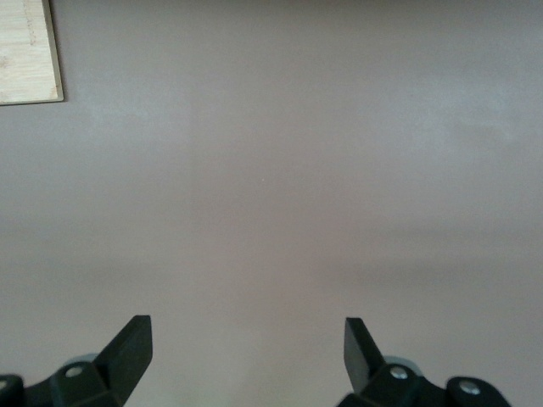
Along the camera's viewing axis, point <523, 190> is 59 cm out.
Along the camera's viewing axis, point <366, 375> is 12 cm out.
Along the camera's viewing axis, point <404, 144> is 58 cm out.
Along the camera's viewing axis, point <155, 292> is 63 cm out.
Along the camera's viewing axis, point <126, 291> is 63 cm out.
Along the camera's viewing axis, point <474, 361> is 65 cm out.
